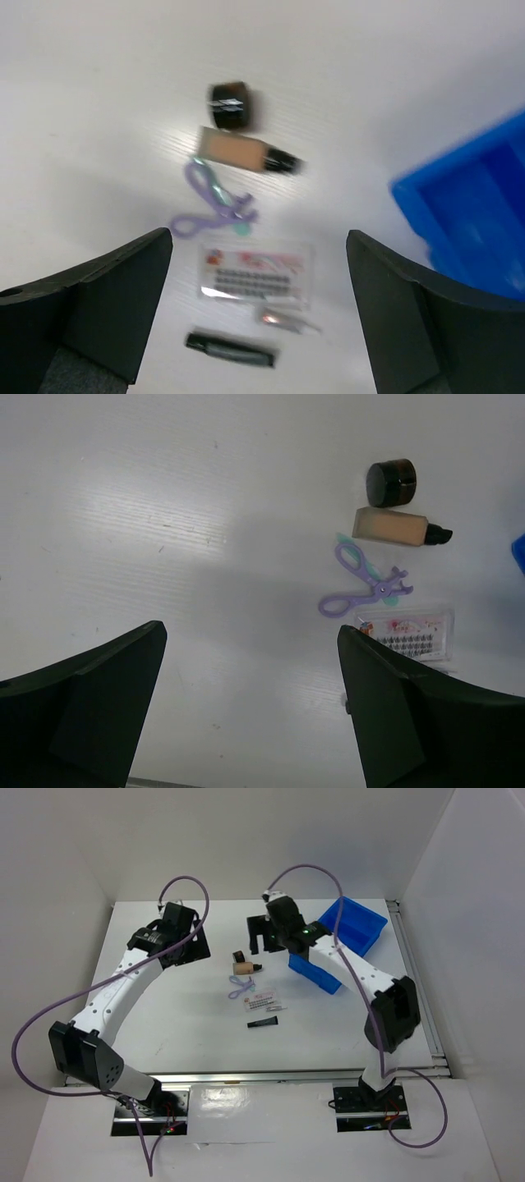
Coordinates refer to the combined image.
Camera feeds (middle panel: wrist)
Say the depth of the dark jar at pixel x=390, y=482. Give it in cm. Maybe 30.3 centimetres.
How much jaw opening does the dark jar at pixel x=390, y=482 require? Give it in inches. Probably around 1.9 inches.
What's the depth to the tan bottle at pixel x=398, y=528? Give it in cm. About 32.5 centimetres.
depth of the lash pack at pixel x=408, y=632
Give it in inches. I'd estimate 14.8 inches.
